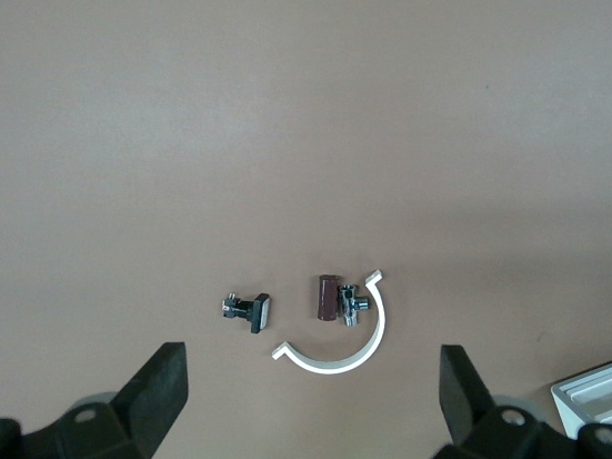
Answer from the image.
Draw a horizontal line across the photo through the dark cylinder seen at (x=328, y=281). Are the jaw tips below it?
Yes

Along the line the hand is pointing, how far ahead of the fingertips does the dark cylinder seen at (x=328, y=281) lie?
43.8 centimetres

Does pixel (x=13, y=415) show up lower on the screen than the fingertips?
Yes

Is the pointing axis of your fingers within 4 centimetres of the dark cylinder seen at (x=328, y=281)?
No

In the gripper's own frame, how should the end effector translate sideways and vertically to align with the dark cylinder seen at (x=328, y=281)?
0.7 centimetres to the left, 8.3 centimetres down

